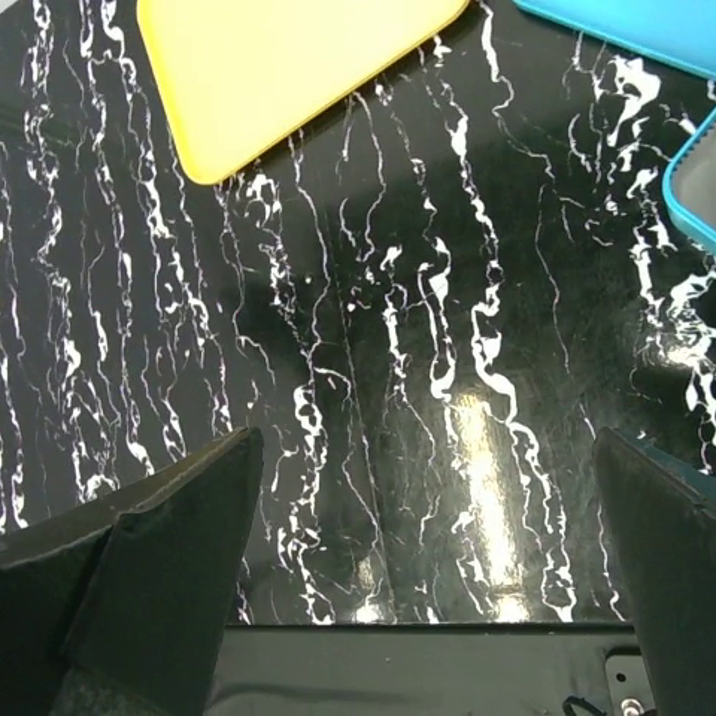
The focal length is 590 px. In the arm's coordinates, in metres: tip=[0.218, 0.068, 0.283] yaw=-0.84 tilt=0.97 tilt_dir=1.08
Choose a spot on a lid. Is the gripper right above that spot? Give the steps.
Lid: at (710, 38)
Where the gripper would land: (607, 399)
Gap right in the image ≈ 0.067 m
Gap up in the image ≈ 0.225 m
Image right, in the arm's axes = (cos(yaw), sin(yaw)) = (cos(-0.84), sin(-0.84)) = (0.667, -0.745)
Image up, in the arm's axes = (-sin(yaw), cos(yaw)) = (0.745, 0.667)
Move = gap right * image right + gap up * image up = 0.067 * (0.667, -0.745) + 0.225 * (0.745, 0.667) = (0.212, 0.100) m
Target = tip + move = (0.218, 0.068) + (0.212, 0.100) = (0.430, 0.168) m
Distance to move = sqrt(0.212^2 + 0.100^2) = 0.234 m
Lined up (within 0.02 m)? 0.234 >= 0.02, so no
